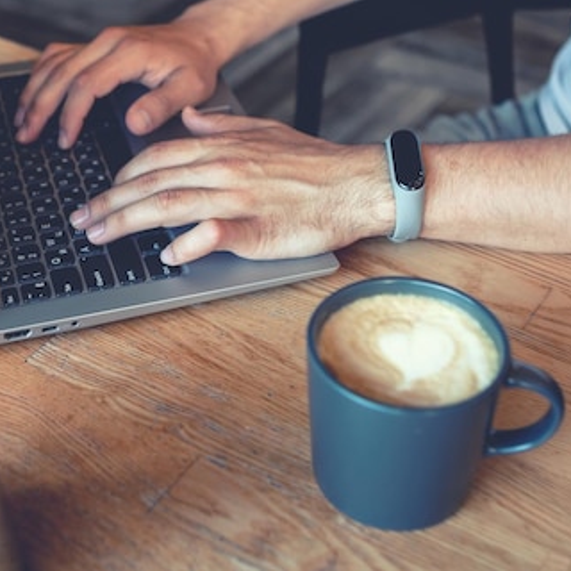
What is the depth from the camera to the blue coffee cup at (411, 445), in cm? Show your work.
Opposite edges: (308, 403), (565, 403)
Actual size parallel to the image plane ≈ 13.3 cm
Apparent size = 565 − 308 = 257 px
Focal length ≈ 1060 px
Depth = focal length × actual size / apparent size = 1060 × 13.3 / 257 = 54.9 cm
